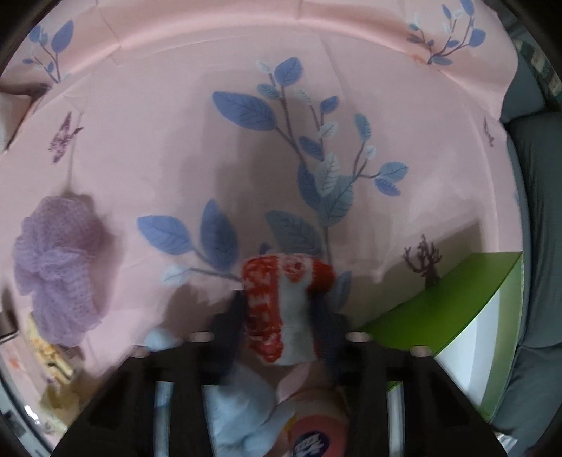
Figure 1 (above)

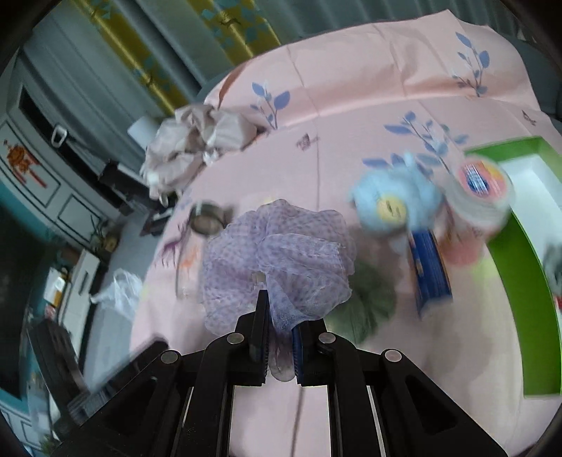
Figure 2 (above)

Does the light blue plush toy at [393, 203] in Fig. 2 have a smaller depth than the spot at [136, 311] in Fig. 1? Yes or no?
no
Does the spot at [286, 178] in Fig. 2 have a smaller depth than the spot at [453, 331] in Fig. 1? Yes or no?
no
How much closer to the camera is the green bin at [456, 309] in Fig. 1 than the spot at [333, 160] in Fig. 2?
248 millimeters
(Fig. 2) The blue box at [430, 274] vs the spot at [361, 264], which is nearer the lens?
the blue box at [430, 274]
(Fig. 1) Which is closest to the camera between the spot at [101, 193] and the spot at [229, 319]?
the spot at [229, 319]
